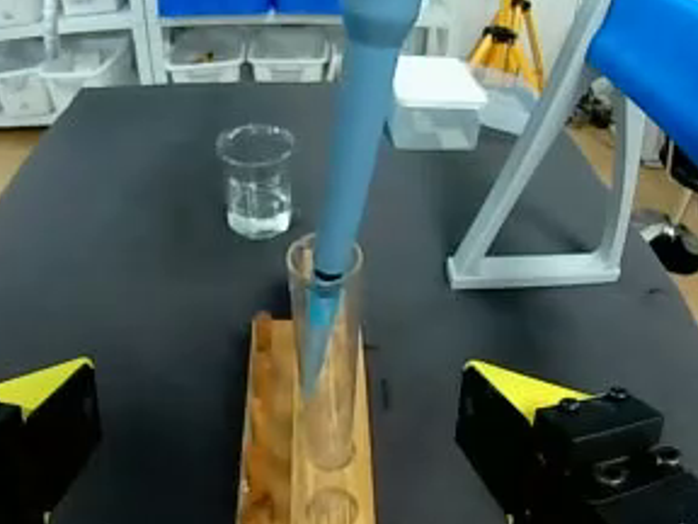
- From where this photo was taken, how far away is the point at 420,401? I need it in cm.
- 33.9 cm
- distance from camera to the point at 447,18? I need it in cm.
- 177.8 cm
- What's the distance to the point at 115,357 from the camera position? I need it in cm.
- 34.2 cm
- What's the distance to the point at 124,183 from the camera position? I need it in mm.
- 497 mm
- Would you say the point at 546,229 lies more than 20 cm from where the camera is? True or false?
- True
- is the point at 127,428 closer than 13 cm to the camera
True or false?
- False
